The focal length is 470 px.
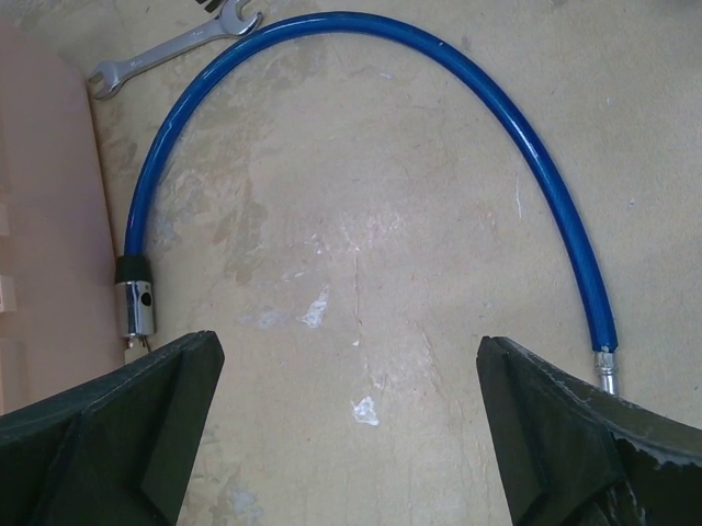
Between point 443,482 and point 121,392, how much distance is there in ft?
0.720

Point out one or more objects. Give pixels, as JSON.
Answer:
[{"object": "blue cable", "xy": [514, 121]}]

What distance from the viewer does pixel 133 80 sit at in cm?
40.4

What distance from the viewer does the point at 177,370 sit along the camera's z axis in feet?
0.383

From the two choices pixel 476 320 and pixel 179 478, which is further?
pixel 476 320

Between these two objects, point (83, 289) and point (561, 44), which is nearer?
point (561, 44)

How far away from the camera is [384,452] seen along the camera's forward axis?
27.9 centimetres

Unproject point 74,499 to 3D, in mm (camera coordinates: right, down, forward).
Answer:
(-45, 38, 77)

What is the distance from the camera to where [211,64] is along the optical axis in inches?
14.06

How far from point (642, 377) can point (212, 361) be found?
0.209 metres

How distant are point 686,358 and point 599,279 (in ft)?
0.181

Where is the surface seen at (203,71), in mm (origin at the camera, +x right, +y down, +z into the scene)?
(-111, -144, 360)

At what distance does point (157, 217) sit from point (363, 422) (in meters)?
0.224

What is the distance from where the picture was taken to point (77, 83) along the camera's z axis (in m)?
0.406

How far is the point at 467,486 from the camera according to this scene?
0.843 feet

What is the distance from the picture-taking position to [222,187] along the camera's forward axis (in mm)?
352

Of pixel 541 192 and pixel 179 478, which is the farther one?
pixel 541 192

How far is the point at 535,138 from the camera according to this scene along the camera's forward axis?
0.258 m
